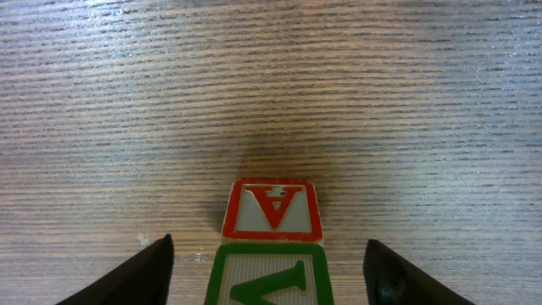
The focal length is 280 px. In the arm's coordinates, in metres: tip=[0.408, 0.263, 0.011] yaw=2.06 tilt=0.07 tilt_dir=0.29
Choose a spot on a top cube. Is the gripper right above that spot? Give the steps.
Top cube: at (272, 213)
Where the gripper would land: (269, 211)
Error right in the picture ~ 0.001 m
Error up in the picture ~ 0.017 m
Picture right, in the arm's axes = (cos(yaw), sin(yaw)) = (cos(2.06), sin(2.06)) = (-0.470, 0.883)
Picture up, in the arm's axes = (-sin(yaw), cos(yaw)) = (-0.883, -0.470)
Move = error right * picture right + error up * picture up = 0.001 * (-0.470, 0.883) + 0.017 * (-0.883, -0.470) = (-0.015, -0.007) m
New position = tip + move = (0.408, 0.263) + (-0.015, -0.007) = (0.393, 0.256) m
Distance to move = sqrt((-0.015)**2 + (-0.007)**2) = 0.017 m
Lined up (within 0.02 m)? 0.017 < 0.02, so yes
